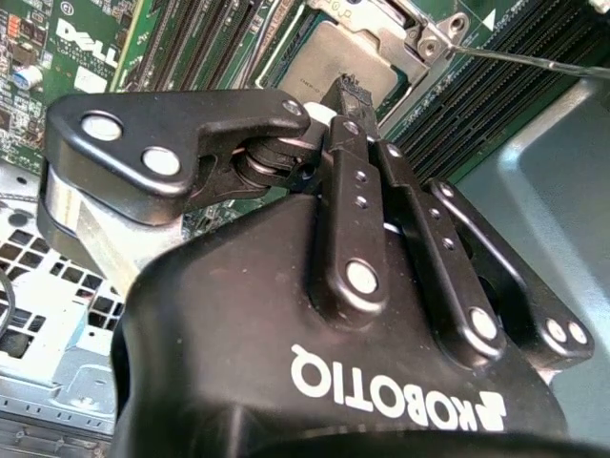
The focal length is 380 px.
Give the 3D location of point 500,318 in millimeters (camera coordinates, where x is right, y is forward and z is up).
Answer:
(48, 92, -22)

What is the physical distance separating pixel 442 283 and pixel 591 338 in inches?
1.80

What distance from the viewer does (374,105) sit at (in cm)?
17.3

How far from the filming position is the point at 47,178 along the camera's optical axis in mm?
72

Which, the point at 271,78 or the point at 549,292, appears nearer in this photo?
the point at 549,292

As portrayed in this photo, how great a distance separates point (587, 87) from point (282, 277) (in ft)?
0.606

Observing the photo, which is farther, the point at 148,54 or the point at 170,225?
the point at 148,54

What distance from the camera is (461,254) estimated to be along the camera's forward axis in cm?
8.2

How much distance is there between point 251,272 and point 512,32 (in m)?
0.162

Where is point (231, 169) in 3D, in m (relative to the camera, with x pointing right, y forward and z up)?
(-0.020, 0.103, 0.016)

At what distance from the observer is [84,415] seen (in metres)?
0.248

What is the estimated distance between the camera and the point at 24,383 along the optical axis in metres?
0.214

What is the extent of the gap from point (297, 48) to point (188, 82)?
5.3cm

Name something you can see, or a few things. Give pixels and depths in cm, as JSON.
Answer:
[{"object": "cpu", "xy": [335, 57], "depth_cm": 15.9}, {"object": "thin metal locking lever", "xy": [535, 59], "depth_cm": 12.0}]

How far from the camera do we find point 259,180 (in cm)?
10.5

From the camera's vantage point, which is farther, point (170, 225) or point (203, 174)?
point (203, 174)

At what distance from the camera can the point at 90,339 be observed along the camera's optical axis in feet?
0.622

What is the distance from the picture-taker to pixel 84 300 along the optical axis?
0.250 meters
